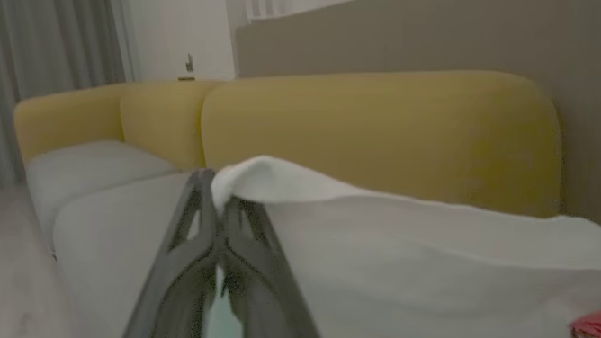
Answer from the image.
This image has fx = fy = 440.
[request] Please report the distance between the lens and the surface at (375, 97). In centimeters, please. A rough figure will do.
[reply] roughly 99 centimeters
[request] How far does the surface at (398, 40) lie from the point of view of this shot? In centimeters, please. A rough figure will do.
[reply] roughly 126 centimeters
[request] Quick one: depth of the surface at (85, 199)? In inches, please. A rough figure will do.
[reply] roughly 56 inches
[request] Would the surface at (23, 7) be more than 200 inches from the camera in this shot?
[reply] nope
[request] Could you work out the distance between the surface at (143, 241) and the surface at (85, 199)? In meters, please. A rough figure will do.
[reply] roughly 0.54 meters
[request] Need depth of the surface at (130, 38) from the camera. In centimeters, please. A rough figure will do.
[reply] roughly 310 centimeters
